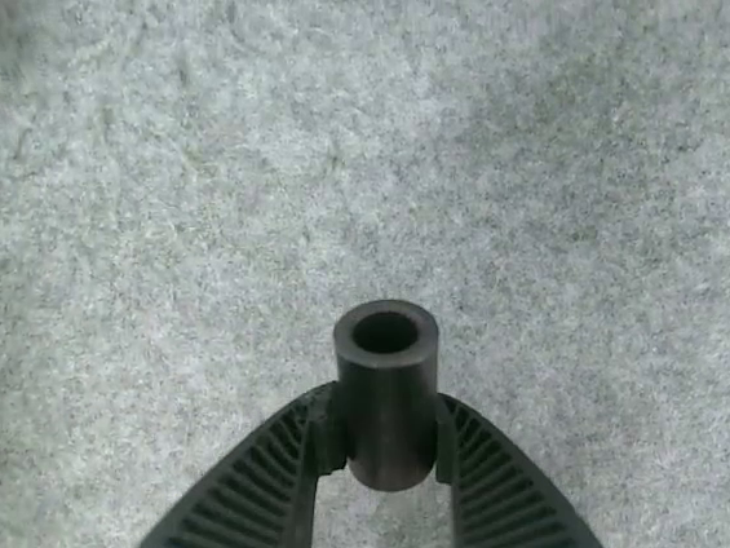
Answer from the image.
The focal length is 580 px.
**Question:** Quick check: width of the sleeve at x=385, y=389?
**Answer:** 2.0 centimeters or so.

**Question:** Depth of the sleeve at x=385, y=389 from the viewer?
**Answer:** Approximately 11.2 centimeters.

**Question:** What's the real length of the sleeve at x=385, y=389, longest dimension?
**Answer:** It's about 4.4 centimeters long.

